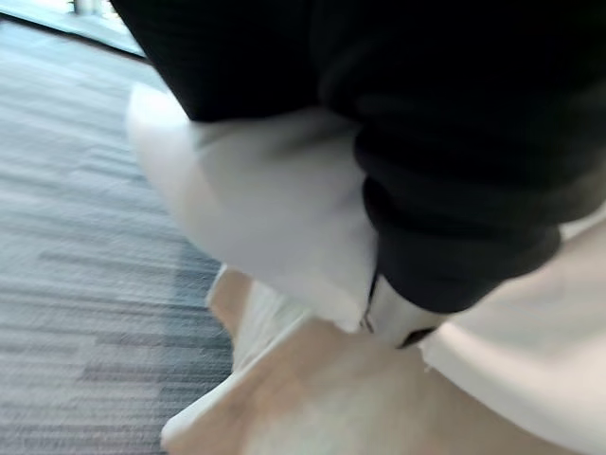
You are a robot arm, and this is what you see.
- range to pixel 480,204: 2.2 inches.
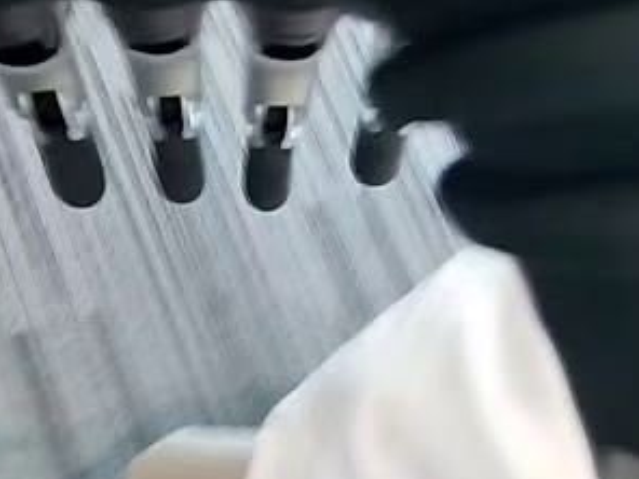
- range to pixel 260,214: 26.8 inches.
